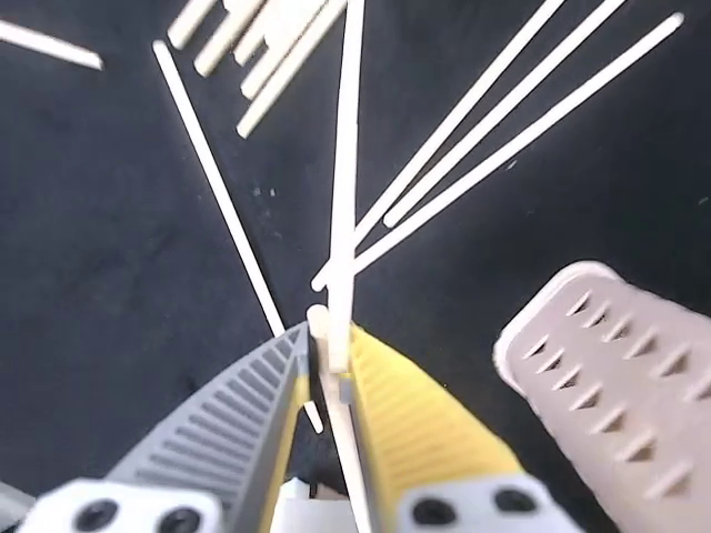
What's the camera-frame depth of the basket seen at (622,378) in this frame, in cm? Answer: I'd estimate 17.6 centimeters.
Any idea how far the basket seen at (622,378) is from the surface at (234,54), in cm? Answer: About 20.1 centimeters.
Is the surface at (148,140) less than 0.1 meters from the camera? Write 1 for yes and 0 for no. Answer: 0
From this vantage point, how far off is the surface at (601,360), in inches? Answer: I'd estimate 7.5 inches.
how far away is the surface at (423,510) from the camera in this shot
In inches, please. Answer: About 2.9 inches from the camera.
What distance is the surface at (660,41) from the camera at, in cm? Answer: The depth is 22.3 centimeters.
